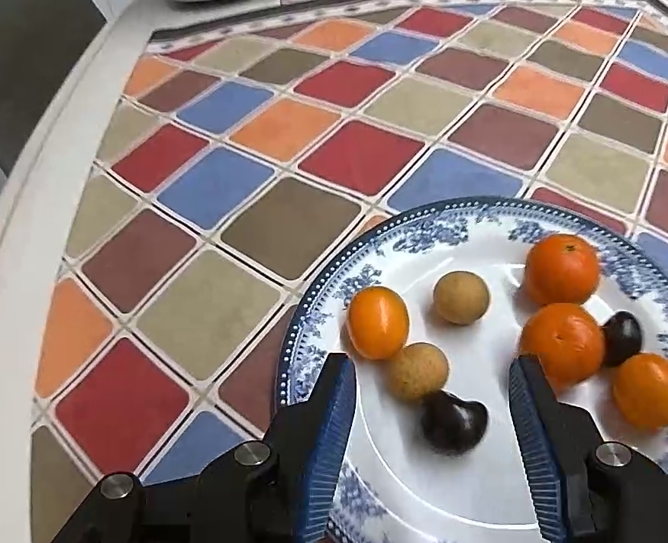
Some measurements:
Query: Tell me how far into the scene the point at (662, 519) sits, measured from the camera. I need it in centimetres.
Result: 5.4 centimeters
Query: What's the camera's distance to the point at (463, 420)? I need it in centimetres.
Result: 18.0 centimeters
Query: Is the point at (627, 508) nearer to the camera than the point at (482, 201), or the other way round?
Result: the point at (627, 508)
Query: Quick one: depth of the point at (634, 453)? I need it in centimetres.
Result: 7.1 centimeters
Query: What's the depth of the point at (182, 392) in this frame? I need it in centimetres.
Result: 23.4 centimeters
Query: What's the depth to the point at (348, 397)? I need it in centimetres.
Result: 11.9 centimeters
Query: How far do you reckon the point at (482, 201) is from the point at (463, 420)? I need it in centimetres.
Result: 13.8 centimeters
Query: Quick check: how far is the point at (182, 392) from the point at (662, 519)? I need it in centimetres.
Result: 22.4 centimeters
